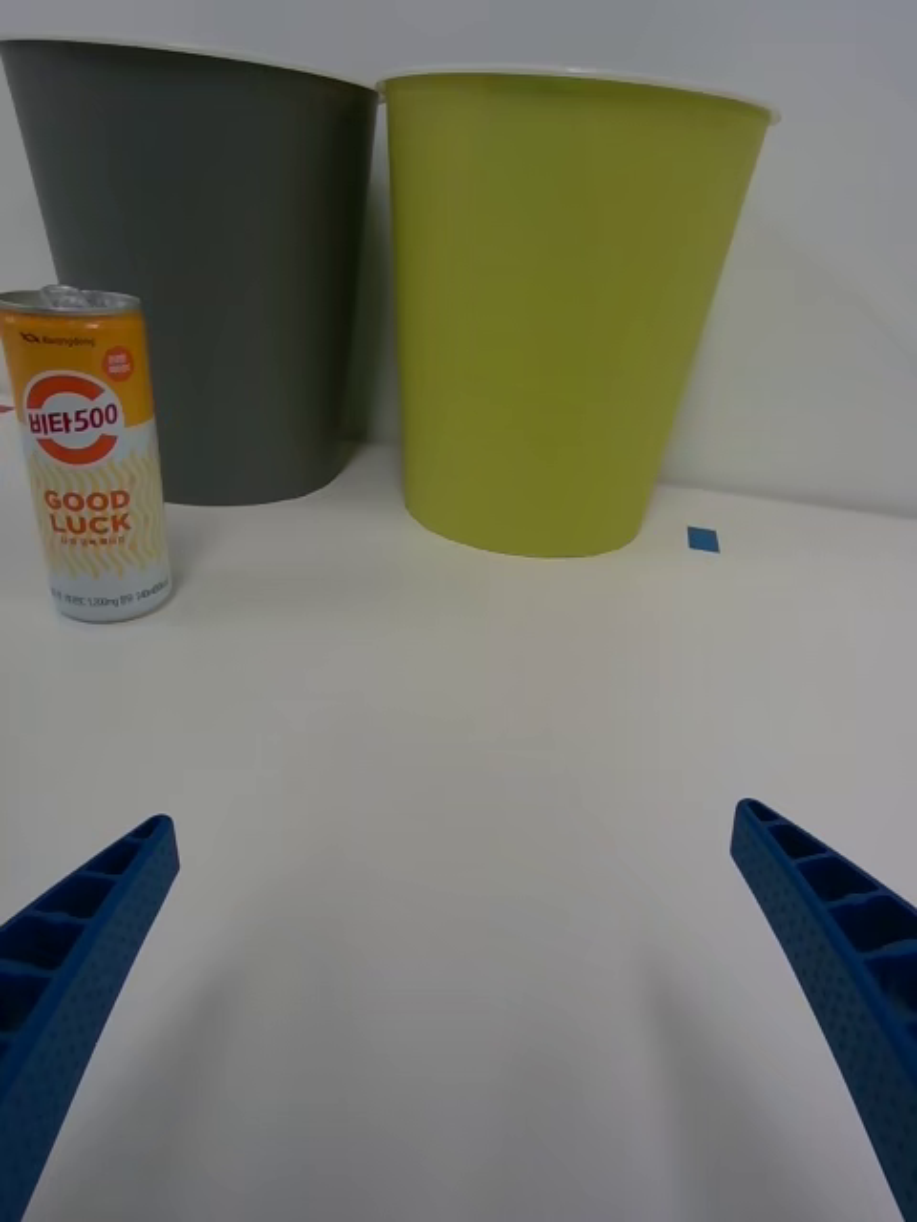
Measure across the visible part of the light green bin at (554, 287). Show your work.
True span ≈ 23.0 cm
Edge pixels: (578, 75), (578, 554)
Span in the image = 554 - 75 = 479 px
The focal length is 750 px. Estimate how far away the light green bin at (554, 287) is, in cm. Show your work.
Depth = focal length * true span / span in the image = 750 * 23.0 / 479 = 36.0 cm
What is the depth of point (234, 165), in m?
0.363
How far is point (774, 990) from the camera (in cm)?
20.3
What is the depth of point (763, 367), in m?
0.526
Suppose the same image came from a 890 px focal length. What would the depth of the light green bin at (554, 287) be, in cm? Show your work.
Depth = focal length * true span / span in the image = 890 * 23.0 / 479 = 42.7 cm
